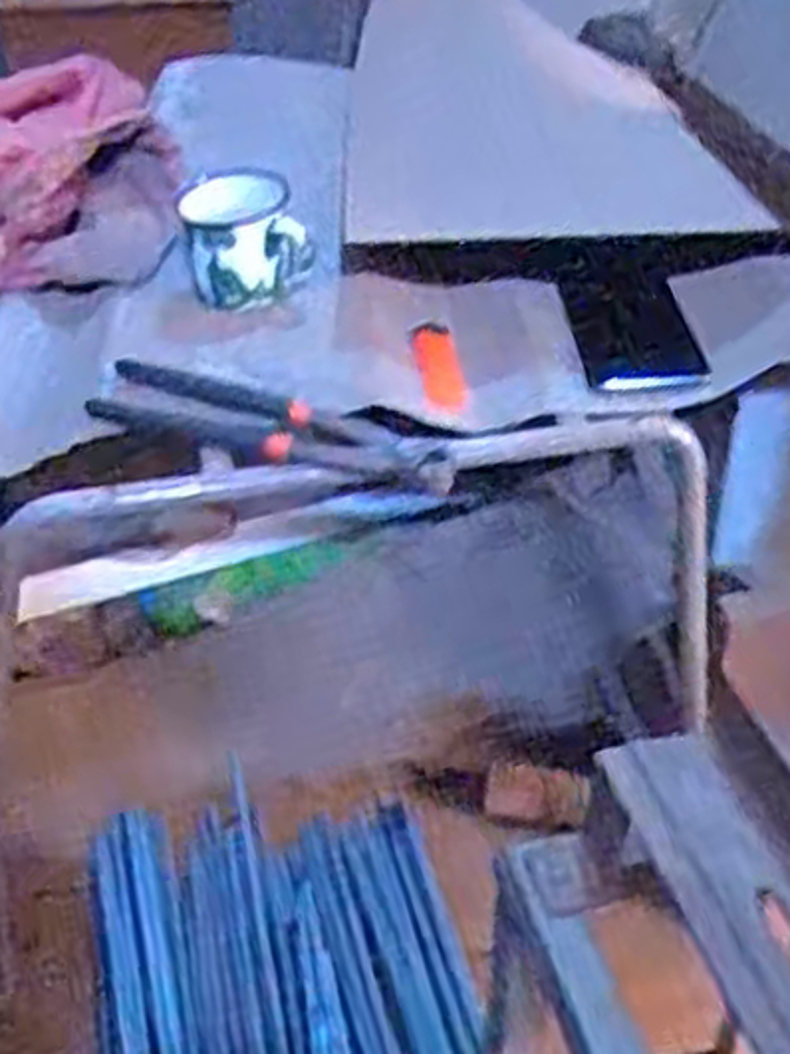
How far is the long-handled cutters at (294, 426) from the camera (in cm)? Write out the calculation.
Edges: (105, 395), (449, 490)
Physical span ≈ 21.2 cm
Apparent span = √((449 - 105)² + (490 - 395)²) = 357 px
Focal length ≈ 1320 px
Distance from the camera = focal length × physical span / apparent span = 1320 × 21.2 / 357 = 78.4 cm
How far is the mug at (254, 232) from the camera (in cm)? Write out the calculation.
Edges: (229, 170), (262, 304)
Physical span ≈ 9.2 cm
Apparent span = √((262 - 229)² + (304 - 170)²) = 138 px
Distance from the camera = focal length × physical span / apparent span = 1320 × 9.2 / 138 = 88.0 cm
